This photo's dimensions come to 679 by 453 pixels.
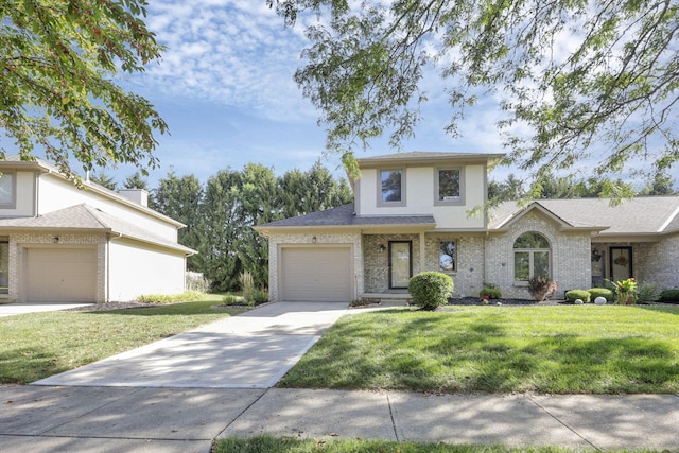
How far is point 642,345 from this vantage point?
239 inches

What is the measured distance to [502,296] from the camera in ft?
48.7

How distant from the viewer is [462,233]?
15.0 meters

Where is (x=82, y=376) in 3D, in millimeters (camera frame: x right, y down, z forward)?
(-3572, 2077, 5309)

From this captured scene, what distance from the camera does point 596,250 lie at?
16953 millimetres

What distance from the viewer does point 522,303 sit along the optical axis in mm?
13336

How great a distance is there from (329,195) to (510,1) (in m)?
17.3

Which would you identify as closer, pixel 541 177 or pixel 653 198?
pixel 541 177

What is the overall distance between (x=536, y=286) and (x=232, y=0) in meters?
12.8

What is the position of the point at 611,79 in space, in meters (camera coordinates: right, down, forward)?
(5.40, -2.93, 7.59)

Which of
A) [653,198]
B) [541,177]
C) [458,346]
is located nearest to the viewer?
[458,346]

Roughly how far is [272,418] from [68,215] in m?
16.0

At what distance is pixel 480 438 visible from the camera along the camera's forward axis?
3340 mm

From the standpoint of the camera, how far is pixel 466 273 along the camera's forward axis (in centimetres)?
1520

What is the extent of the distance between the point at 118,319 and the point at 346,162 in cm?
770

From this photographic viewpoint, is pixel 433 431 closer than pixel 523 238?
Yes

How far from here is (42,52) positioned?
23.0ft

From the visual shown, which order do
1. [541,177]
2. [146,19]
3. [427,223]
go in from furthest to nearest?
[427,223]
[541,177]
[146,19]

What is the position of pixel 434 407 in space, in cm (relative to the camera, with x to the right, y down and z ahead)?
(101, 192, 405)

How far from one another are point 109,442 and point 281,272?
11511 mm

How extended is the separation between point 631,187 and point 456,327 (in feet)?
19.2

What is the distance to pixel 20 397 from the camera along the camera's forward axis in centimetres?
450

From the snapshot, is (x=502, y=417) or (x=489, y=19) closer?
(x=502, y=417)
